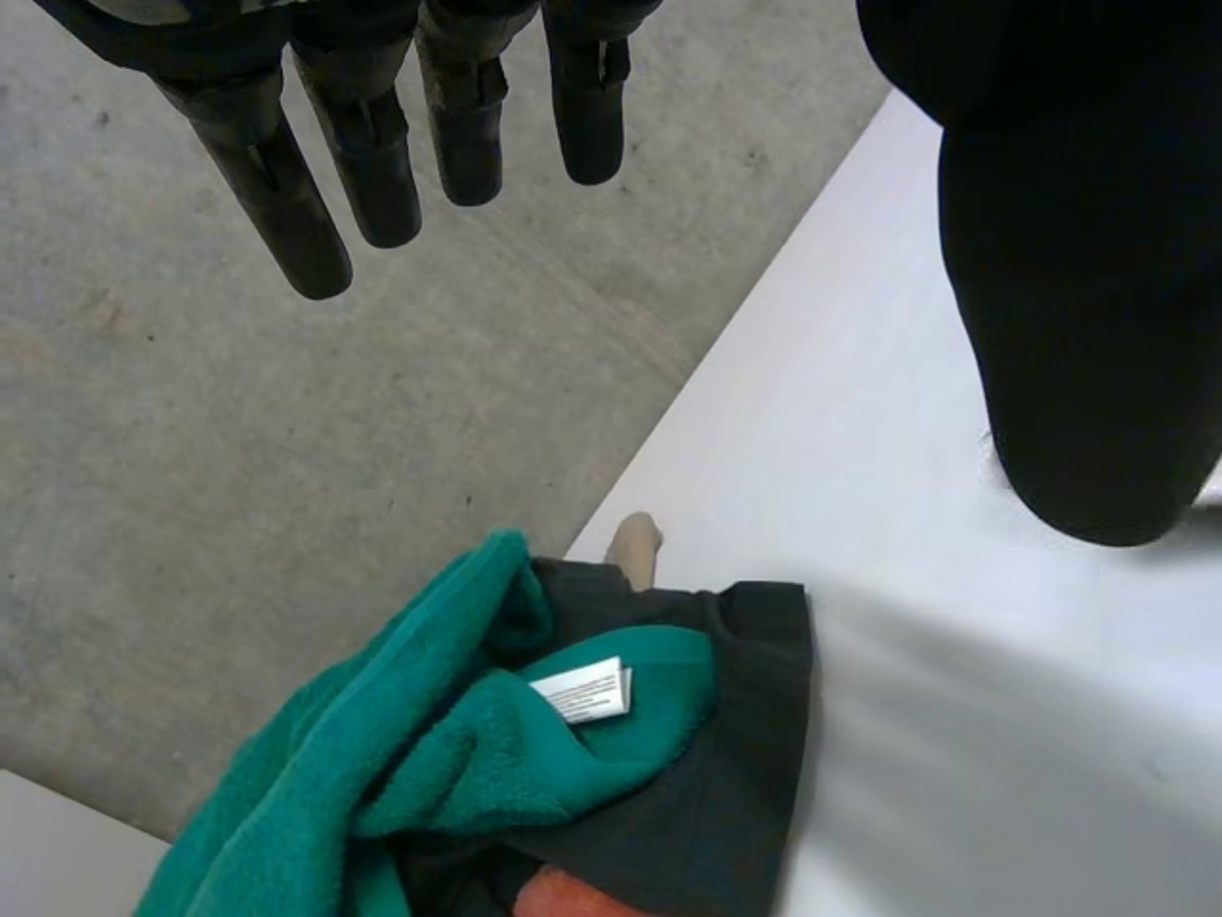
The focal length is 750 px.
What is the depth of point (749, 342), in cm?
63.5
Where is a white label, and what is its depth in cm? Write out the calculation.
Location: (596, 692)
Opposite edges: (578, 670), (593, 719)
Size in pixels = √((593 − 578)² + (719 − 670)²) = 51 px
Real size ≈ 2.2 cm
Depth = focal length × real size / size in pixels = 750 × 2.2 / 51 = 32.4 cm
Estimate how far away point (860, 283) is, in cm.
52.1
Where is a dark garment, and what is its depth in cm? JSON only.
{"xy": [690, 845], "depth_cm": 26.8}
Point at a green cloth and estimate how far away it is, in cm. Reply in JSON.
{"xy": [413, 736], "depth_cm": 29.9}
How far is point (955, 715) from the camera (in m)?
0.253
